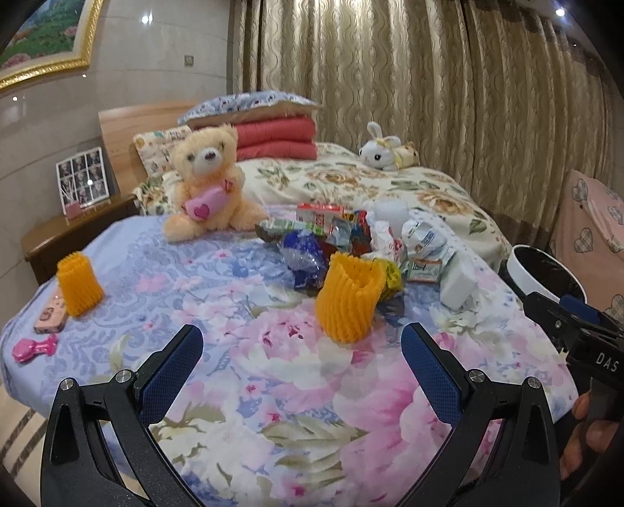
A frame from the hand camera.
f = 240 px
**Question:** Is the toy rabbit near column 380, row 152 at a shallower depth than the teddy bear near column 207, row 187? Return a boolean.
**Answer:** False

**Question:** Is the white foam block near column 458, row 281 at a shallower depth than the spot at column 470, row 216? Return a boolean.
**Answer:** True

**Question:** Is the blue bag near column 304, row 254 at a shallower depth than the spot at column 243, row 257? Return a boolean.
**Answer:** True

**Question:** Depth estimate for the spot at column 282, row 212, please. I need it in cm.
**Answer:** 52.7 cm

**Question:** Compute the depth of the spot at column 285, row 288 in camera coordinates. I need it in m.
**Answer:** 0.295 m

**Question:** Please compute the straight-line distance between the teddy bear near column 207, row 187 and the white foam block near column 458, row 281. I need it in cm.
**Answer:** 41.0 cm

